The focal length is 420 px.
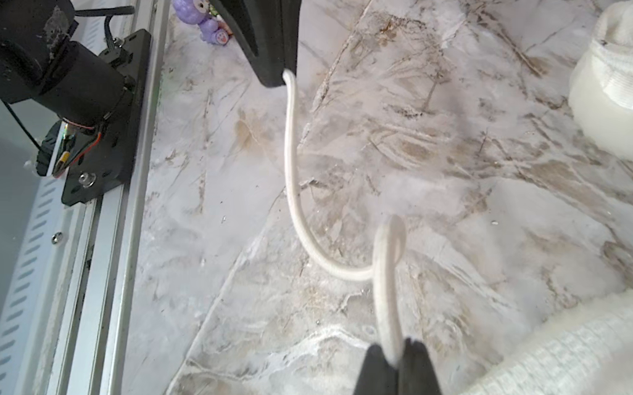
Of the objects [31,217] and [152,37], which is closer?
[31,217]

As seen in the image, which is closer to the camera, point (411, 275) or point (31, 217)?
point (411, 275)

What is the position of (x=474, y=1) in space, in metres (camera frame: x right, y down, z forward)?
(0.125, -0.145, 0.296)

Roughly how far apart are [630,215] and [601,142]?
0.126ft

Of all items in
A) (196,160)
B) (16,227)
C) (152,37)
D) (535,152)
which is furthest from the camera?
(152,37)

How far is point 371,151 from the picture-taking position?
0.292 m

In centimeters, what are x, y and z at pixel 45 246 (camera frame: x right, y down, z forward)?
(-23.0, 3.4, 43.0)

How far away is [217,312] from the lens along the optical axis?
307 mm

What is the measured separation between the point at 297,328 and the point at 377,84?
0.556 ft

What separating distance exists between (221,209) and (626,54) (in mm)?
287

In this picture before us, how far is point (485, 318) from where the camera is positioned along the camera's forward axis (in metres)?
0.215

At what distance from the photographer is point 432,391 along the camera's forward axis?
0.261ft

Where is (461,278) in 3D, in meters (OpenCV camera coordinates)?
(0.082, 0.042, 0.229)

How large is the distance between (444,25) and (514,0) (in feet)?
0.185

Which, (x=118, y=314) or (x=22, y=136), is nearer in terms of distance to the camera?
(x=118, y=314)

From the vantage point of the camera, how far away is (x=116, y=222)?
0.398m

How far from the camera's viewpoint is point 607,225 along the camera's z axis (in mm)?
197

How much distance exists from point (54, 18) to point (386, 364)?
422mm

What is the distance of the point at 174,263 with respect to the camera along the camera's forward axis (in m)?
0.345

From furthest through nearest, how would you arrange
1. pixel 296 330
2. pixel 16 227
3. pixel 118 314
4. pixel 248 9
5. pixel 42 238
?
pixel 16 227 → pixel 42 238 → pixel 118 314 → pixel 296 330 → pixel 248 9

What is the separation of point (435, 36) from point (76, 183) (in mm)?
349

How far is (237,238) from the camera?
12.74 inches

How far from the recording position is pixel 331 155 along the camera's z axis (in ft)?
1.013
